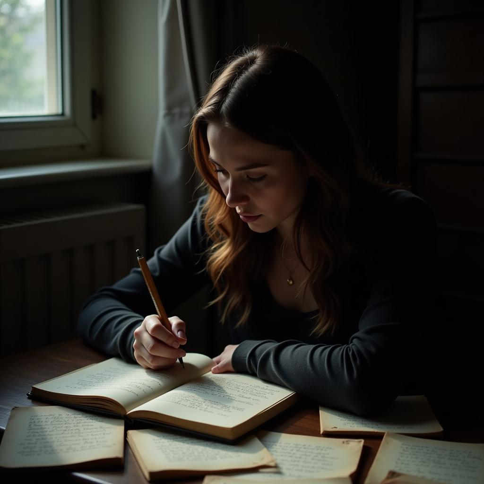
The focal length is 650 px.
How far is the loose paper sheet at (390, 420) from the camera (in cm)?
105.4
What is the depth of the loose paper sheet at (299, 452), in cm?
92.6
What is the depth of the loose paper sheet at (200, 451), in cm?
92.9
